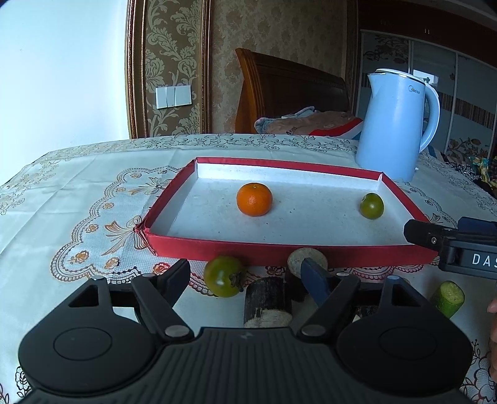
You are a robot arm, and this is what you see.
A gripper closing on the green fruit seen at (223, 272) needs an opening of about 3.1 cm.
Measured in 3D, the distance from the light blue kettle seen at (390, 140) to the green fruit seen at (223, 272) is 42.8 cm.
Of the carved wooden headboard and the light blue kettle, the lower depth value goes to the light blue kettle.
